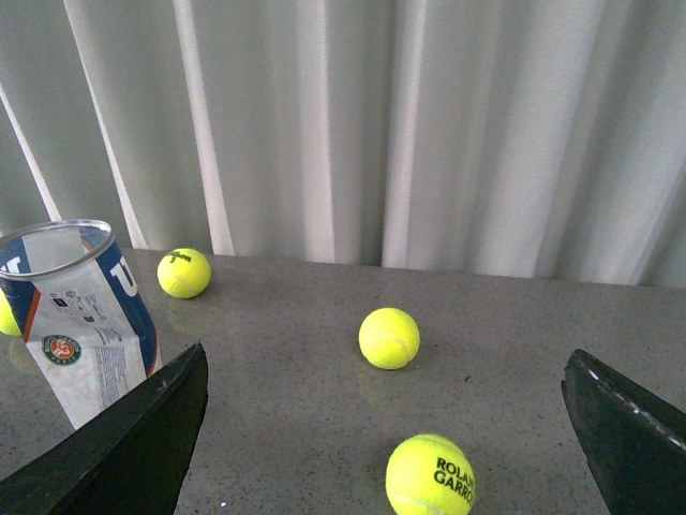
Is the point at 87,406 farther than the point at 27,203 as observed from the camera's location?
No

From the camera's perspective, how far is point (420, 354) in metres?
0.50

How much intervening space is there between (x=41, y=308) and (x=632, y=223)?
0.69 metres

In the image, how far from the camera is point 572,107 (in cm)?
51.6

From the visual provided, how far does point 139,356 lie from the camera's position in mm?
306

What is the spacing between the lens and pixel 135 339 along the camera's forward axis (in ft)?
0.98

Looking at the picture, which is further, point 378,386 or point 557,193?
point 557,193

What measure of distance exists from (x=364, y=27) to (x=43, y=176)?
528 millimetres

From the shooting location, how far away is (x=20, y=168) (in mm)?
678

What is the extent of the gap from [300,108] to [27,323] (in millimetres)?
416

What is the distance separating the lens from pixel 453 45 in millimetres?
511

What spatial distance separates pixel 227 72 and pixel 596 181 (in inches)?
21.06

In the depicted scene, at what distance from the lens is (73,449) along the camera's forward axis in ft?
0.22

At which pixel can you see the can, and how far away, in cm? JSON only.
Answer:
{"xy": [80, 315], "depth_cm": 27.3}

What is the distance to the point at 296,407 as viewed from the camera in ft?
1.43

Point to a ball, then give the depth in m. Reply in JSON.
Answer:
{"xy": [429, 474], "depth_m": 0.303}

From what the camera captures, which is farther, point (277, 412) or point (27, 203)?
point (27, 203)

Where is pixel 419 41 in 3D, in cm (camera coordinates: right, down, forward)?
(8.9, -25.9, 49.7)

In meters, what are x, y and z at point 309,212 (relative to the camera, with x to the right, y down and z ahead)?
(-0.053, -0.076, 0.656)
